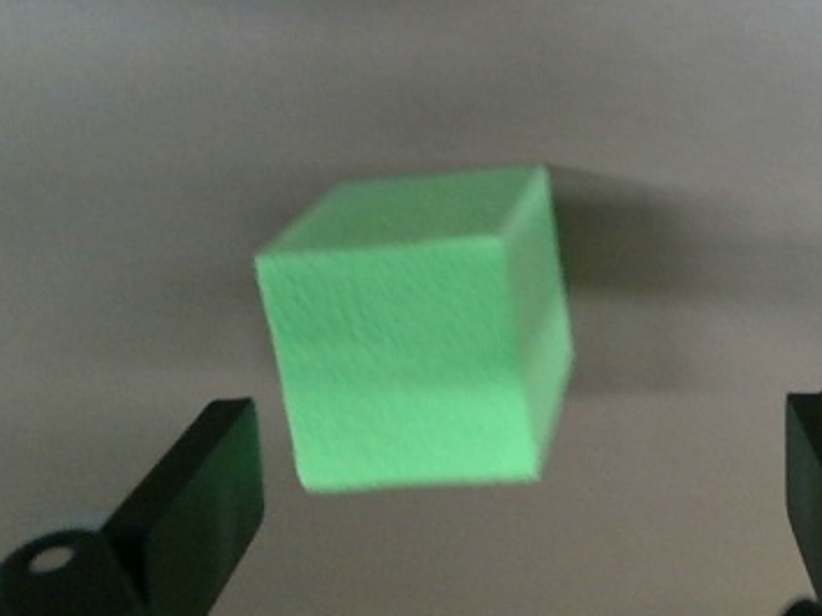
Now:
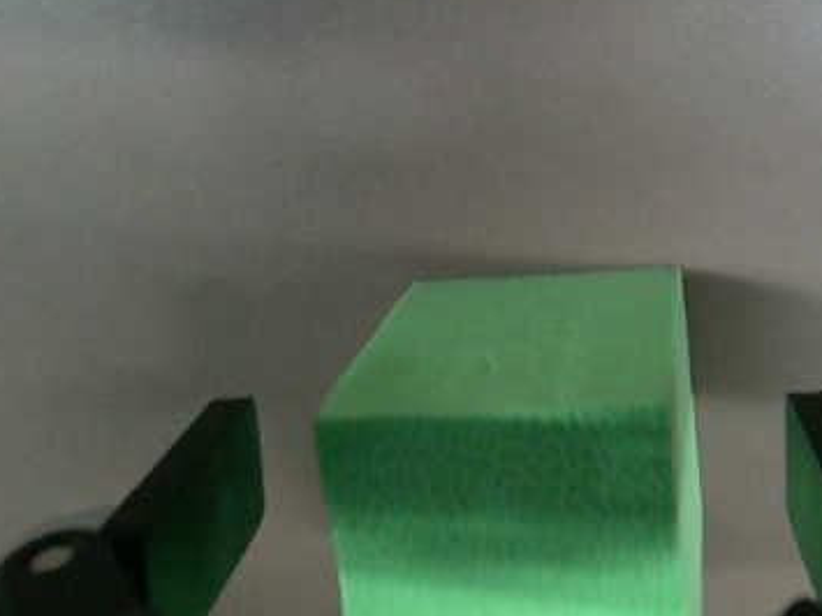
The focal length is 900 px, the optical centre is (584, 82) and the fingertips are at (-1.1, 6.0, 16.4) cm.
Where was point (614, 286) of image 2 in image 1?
[496, 177]
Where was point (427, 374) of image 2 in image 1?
[339, 232]
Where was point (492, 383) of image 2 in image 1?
[383, 234]
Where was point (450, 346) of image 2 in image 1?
[364, 216]
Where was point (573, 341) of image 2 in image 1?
[448, 208]
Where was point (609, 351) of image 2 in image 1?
[471, 211]
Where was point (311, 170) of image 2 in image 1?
[277, 106]
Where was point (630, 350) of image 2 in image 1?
[487, 209]
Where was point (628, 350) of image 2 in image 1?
[485, 209]
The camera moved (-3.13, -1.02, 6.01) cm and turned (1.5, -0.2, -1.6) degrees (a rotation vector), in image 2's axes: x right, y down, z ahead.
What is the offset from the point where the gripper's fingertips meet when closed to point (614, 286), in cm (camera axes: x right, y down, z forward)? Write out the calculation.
In image 1: (496, 177)
Lens distortion: small
With the camera's turn undone = (496, 177) rotated by (-1.5, 0.2, 1.6) degrees = (496, 198)
Shift in x = 496 − 614 = -118 px
Pixels from centre = 496 − 584 = -88 px
Depth = (focal length × move right − pixels from centre × move ahead) / shift = (900 × (-3.13) − (-88) × 6.01) / (-118) = (-2817 − (-528.88)) / (-118) = -2288.12 / (-118) = 19.4 cm
Right of the camera = (x − centre x) × depth / focal length = (614 − 584) × 19.4 / 900 = 0.6 cm
Down from the camera = (y − centre y) × depth / focal length = (286 − 82) × 19.4 / 900 = 4.4 cm
From the fingertips = (right, down, depth) − fingertips = (0.6, 4.4, 19.4) − (-1.1, 6.0, 16.4) = (1.7, -1.6, 3.0) cm
Between the fingers? no
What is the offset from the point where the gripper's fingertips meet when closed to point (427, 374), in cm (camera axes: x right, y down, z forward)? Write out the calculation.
In image 1: (339, 232)
Lens distortion: small
With the camera's turn undone = (339, 232) rotated by (-1.5, 0.2, 1.6) degrees = (337, 249)
Shift in y = 249 − 374 = -125 px
Pixels from centre = 249 − 82 = 167 px
Depth = (focal length × move down − pixels from centre × move ahead) / shift = (900 × (-1.02) − 167 × 6.01) / (-125) = (-918 − 1003.67) / (-125) = -1921.67 / (-125) = 15.4 cm
Right of the camera = (x − centre x) × depth / focal length = (427 − 584) × 15.4 / 900 = -2.7 cm
Down from the camera = (y − centre y) × depth / focal length = (374 − 82) × 15.4 / 900 = 5.0 cm
From the fingertips = (right, down, depth) − fingertips = (-2.7, 5.0, 15.4) − (-1.1, 6.0, 16.4) = (-1.6, -1.0, -1.0) cm
Between the fingers? maybe
